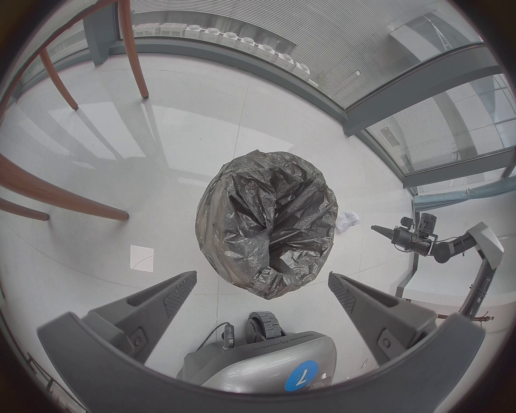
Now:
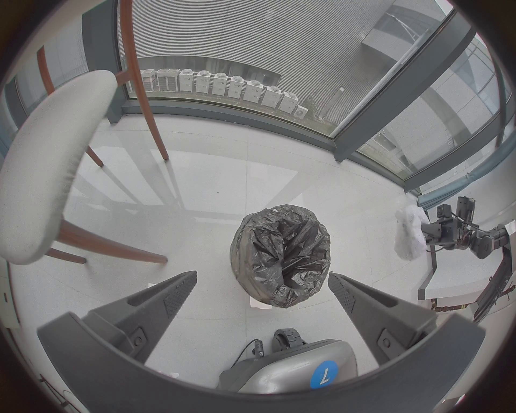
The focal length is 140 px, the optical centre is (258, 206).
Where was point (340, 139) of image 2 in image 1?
[352, 113]
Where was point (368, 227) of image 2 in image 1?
[365, 212]
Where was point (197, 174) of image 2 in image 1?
[179, 116]
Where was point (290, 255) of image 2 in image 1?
[282, 225]
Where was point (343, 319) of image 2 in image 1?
[325, 306]
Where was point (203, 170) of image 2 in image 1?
[187, 112]
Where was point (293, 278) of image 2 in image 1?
[283, 257]
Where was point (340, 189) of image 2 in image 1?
[344, 165]
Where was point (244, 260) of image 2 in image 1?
[213, 223]
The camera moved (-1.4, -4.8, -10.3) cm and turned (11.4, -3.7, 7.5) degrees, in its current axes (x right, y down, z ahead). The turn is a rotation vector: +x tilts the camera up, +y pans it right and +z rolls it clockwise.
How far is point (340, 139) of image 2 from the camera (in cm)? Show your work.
Same point in image 1: (352, 113)
Lens distortion: too large to triangulate
Estimated depth: about 78.5 cm
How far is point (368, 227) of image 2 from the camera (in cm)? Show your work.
Same point in image 1: (365, 212)
Lens distortion: too large to triangulate
Estimated depth: about 76.9 cm
